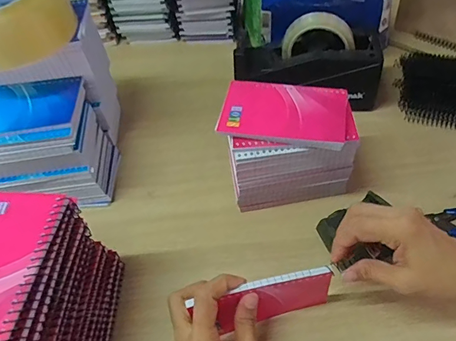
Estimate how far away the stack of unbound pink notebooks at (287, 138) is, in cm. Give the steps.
Opposite edges: (214, 129), (357, 129)
Physical span ≈ 16.3 cm
Span in the image = 357 - 214 = 143 px
Focal length ≈ 410 px
Distance from the camera = focal length · physical span / span in the image = 410 · 16.3 / 143 = 46.7 cm
